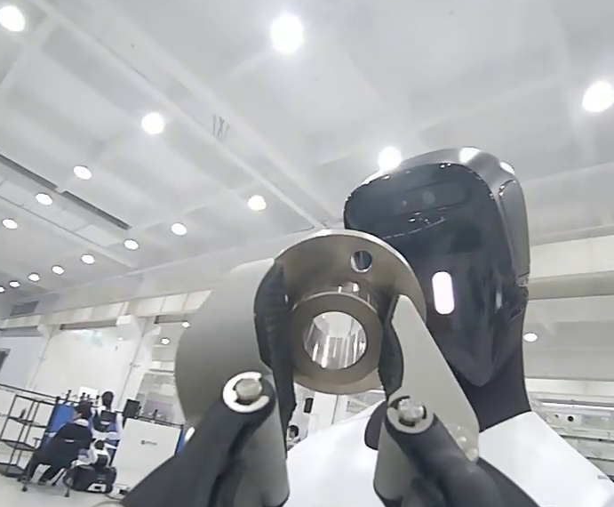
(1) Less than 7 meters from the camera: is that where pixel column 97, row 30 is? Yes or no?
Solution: yes
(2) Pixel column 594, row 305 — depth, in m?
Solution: approximately 4.57 meters
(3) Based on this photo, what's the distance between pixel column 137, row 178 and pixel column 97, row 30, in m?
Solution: approximately 1.92 meters
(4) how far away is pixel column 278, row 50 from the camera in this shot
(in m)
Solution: approximately 3.64 meters
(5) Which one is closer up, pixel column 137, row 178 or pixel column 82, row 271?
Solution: pixel column 137, row 178
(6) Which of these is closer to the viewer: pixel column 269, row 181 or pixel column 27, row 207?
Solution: pixel column 269, row 181
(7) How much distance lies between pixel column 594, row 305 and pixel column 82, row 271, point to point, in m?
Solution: approximately 7.63 meters
